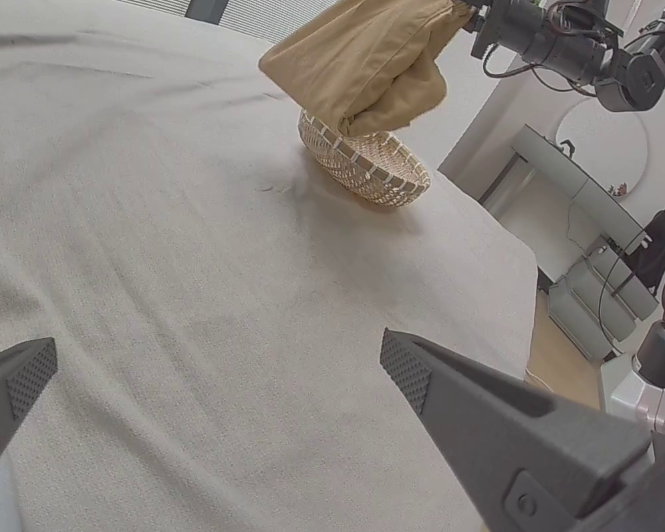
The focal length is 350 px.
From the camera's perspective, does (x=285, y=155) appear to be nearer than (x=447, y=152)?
Yes

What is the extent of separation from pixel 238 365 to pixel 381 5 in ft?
1.272

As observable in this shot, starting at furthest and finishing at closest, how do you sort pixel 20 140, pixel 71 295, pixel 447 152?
pixel 447 152 → pixel 20 140 → pixel 71 295

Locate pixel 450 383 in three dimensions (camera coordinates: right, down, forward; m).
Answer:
(0.027, 0.026, 0.081)

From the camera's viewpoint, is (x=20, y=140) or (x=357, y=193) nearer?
(x=20, y=140)

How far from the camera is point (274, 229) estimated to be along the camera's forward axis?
414mm

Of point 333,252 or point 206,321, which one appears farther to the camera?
point 333,252

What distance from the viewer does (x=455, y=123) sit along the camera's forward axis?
191.4 centimetres

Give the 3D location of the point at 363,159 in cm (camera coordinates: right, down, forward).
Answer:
(5.2, -15.6, 51.8)

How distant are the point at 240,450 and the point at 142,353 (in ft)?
0.318

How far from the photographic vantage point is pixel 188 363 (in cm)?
24.7

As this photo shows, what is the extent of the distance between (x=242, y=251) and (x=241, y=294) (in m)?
0.056

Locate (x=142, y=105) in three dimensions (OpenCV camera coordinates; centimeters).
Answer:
(-26.6, -22.7, 40.6)

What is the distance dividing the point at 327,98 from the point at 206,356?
27.3 cm

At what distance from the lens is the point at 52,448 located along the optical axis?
0.491ft

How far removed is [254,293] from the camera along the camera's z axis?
33.3 centimetres

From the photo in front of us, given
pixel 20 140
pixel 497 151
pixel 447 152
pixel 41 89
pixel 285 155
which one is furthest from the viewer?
pixel 497 151

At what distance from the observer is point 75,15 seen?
1.599 ft

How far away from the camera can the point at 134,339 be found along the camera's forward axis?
227 mm

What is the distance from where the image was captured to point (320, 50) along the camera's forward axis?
0.345 metres

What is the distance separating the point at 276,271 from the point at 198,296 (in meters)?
0.103

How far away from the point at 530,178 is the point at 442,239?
200.0cm

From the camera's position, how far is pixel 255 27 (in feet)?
4.368
